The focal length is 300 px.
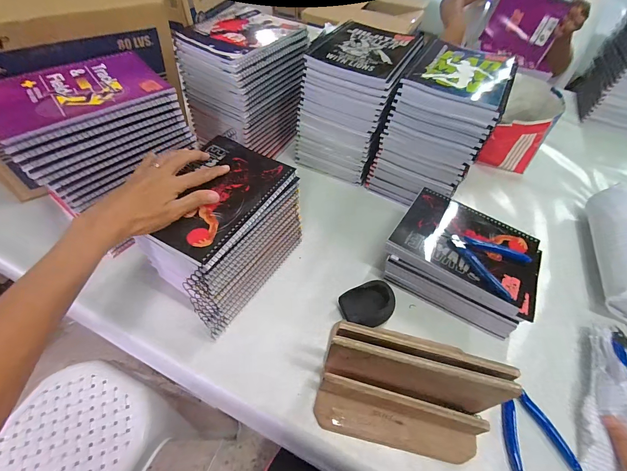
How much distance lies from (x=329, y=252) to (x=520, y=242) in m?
0.30

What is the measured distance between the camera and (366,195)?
0.63 metres

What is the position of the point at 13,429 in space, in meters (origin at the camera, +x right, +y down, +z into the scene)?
(-0.536, 0.346, 0.544)

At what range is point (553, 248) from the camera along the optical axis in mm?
602

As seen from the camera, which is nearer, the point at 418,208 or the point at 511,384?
the point at 511,384

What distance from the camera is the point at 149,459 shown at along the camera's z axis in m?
0.58

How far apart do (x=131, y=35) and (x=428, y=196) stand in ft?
1.74

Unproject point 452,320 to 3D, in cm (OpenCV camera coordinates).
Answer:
(21.8, 13.3, 47.8)

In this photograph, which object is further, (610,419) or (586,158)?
(586,158)

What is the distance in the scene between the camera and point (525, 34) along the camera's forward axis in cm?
82.9

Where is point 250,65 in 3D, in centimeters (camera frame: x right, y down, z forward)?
(-10.2, -27.2, 48.9)

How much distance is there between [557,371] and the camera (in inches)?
17.00

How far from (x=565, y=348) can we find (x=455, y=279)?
0.638ft

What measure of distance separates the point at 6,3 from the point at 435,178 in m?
0.71

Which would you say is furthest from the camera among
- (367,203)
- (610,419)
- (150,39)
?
(367,203)

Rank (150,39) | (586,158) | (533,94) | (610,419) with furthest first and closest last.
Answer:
(586,158)
(533,94)
(150,39)
(610,419)

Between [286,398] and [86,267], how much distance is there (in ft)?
0.92

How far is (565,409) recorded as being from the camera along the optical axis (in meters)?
0.40

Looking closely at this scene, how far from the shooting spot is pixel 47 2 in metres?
0.48

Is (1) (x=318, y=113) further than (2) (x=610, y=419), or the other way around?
(1) (x=318, y=113)

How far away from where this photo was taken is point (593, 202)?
1.926 ft

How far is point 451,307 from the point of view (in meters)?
0.47

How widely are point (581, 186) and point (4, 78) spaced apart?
1040 millimetres
